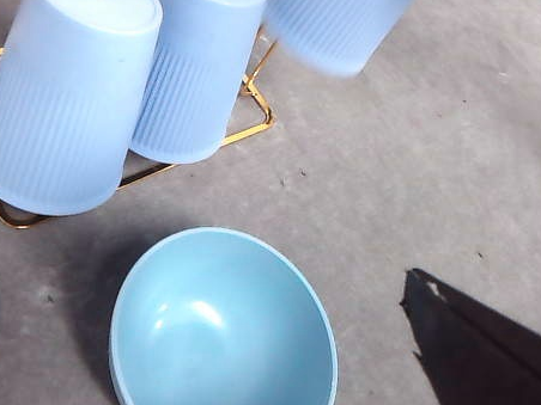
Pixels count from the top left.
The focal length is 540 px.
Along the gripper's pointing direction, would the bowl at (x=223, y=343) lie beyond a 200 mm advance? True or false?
False.

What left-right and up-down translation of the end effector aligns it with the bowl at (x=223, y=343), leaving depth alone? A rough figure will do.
Right by 11 mm / down by 138 mm.

